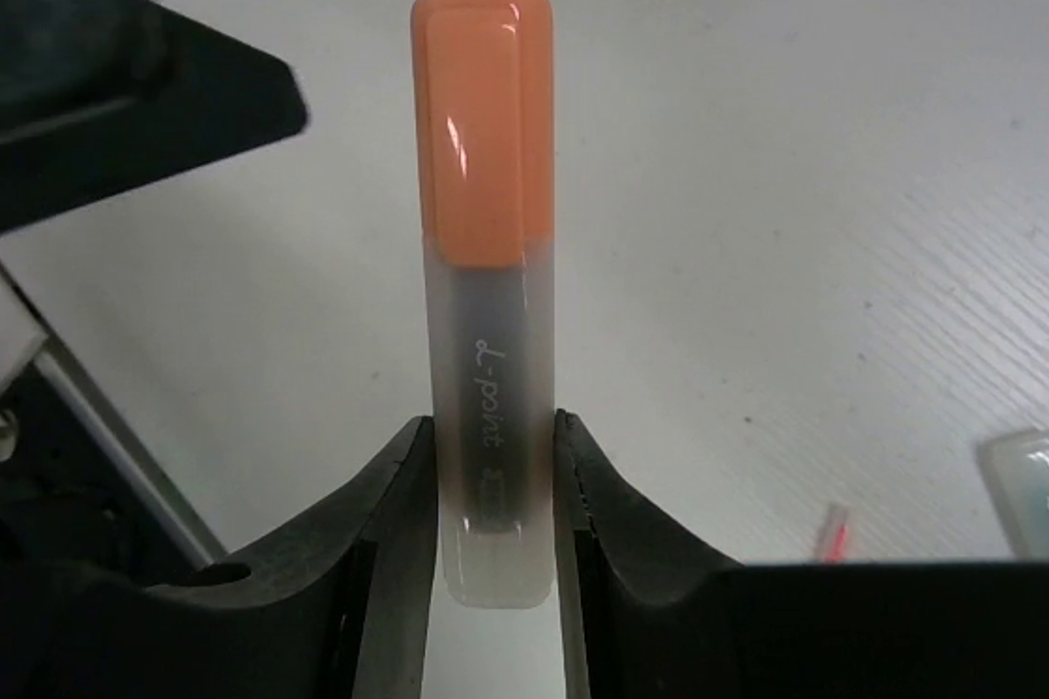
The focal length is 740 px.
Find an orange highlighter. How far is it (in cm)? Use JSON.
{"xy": [480, 32], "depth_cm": 11.8}
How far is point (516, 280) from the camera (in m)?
0.13
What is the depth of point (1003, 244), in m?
0.27
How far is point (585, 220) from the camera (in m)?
0.32
